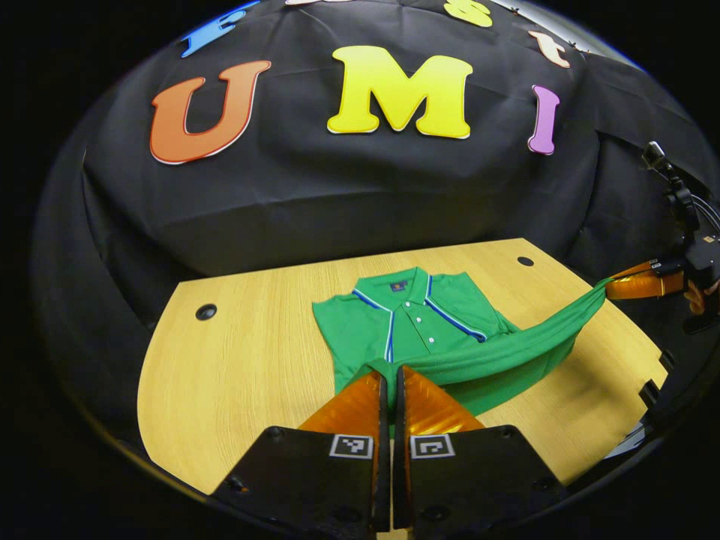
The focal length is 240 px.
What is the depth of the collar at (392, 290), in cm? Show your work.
Real size ≈ 13.4 cm
Opposite edges: (364, 297), (428, 283)
Apparent size = sqrt((428 - 364)^2 + (297 - 283)^2) = 66 px
Depth = focal length * real size / apparent size = 240 * 13.4 / 66 = 48.7 cm
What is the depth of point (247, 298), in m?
0.416
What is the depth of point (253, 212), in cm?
43.7
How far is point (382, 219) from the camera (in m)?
0.562
